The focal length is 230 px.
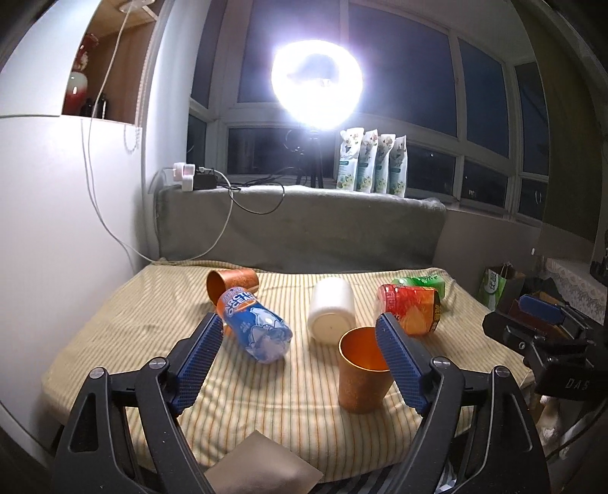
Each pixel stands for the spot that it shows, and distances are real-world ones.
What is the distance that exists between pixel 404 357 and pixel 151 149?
0.757 m

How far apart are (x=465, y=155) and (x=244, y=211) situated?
1.598 m

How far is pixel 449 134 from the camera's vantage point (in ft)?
4.041

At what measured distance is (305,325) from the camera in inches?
14.94

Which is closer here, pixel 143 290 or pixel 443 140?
pixel 143 290

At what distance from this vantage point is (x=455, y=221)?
620mm

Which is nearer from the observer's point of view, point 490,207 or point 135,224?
point 135,224

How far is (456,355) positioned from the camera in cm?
28.6

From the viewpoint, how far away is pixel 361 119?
1.203 meters

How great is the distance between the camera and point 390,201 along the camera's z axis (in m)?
0.596

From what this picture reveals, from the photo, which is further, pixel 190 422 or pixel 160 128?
pixel 160 128

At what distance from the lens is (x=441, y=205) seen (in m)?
0.611

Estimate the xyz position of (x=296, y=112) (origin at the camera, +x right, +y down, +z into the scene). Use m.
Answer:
(-0.008, -0.407, 0.593)

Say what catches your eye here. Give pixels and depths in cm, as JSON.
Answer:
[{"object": "white jar", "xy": [331, 310], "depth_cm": 31.3}, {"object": "orange metal cup", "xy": [363, 371], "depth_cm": 18.3}, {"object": "blue bottle", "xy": [255, 327], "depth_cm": 27.3}]

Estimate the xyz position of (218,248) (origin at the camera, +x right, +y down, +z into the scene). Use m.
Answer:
(-0.217, -0.011, 0.599)

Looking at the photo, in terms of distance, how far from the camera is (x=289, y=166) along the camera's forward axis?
1.331 meters

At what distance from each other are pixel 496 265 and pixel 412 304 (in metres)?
0.714

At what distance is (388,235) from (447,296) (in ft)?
0.800
